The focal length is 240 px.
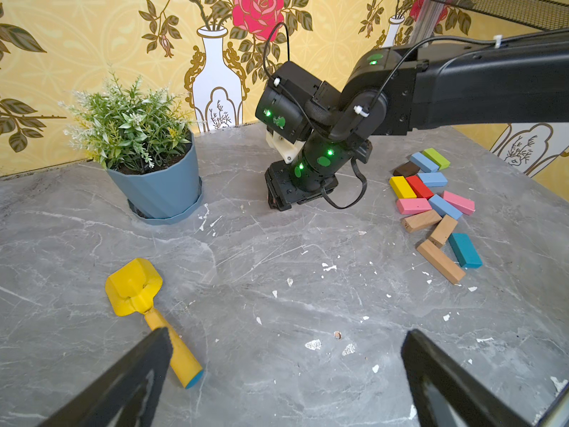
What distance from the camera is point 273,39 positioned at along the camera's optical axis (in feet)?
1.86

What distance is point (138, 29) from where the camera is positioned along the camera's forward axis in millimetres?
436

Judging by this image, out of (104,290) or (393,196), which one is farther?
(393,196)

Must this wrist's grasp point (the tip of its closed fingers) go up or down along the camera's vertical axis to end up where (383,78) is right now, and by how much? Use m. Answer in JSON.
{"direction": "up", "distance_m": 0.156}

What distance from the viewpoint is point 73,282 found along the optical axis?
1.161 feet

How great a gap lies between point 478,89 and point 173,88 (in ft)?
1.84

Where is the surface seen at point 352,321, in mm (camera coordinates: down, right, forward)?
(146, 99, 352)

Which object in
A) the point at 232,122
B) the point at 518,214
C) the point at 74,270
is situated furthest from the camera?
the point at 232,122

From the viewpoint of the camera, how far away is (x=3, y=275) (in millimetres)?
351

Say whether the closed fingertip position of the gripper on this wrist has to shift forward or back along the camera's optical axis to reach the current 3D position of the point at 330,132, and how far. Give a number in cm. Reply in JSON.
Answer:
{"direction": "forward", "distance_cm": 14.0}

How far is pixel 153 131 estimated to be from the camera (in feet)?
1.07

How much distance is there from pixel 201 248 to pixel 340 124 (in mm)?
297

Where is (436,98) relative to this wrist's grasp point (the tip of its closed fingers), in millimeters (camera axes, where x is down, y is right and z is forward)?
(-136, 126, 98)

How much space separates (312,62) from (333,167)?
0.52 metres

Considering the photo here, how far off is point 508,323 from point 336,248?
269mm

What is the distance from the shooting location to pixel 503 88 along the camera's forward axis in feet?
0.58

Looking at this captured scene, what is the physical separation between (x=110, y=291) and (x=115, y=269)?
0.04 meters

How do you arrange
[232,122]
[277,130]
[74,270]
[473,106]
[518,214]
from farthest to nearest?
[232,122] → [518,214] → [74,270] → [277,130] → [473,106]

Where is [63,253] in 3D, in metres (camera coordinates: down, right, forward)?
(0.060, -0.355, 0.380)

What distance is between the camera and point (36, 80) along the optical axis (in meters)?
0.41

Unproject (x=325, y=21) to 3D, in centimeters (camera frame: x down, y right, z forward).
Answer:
(-46.2, 10.5, 59.9)

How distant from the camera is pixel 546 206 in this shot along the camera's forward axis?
1.729 feet

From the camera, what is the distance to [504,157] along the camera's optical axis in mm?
676

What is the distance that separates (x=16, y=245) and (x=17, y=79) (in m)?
0.27

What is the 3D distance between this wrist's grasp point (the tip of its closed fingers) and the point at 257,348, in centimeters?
25.8

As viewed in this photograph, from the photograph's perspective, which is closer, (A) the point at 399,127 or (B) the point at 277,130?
(A) the point at 399,127
